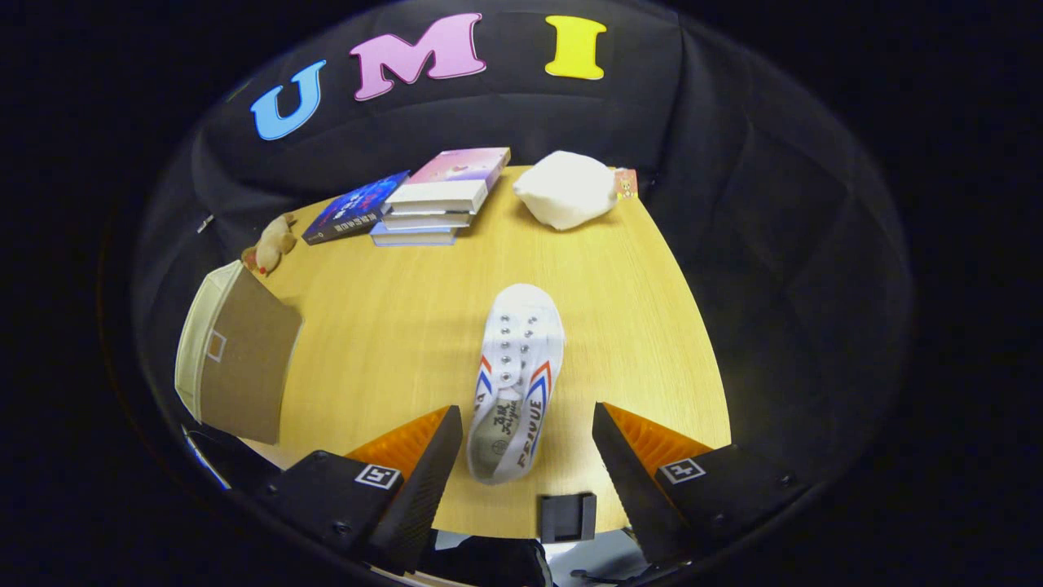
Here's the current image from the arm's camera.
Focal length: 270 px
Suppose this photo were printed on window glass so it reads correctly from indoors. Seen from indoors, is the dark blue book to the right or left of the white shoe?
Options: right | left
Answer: left
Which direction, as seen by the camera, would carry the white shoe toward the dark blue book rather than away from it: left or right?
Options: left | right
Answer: left
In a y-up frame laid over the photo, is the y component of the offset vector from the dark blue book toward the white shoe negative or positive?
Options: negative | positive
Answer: negative
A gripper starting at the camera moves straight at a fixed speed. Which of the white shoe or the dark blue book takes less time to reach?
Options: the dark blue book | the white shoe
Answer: the white shoe
